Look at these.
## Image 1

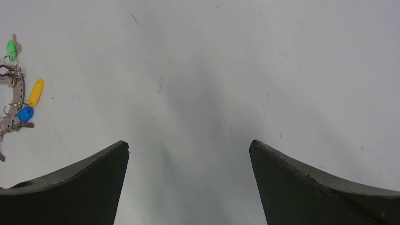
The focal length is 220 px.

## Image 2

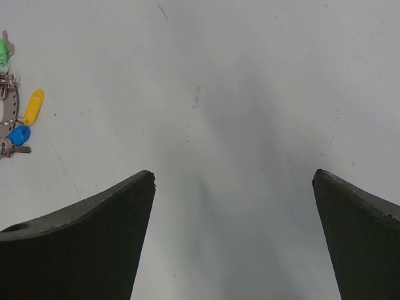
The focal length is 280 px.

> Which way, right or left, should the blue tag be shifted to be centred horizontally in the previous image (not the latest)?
Right.
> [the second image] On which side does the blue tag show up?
Left.
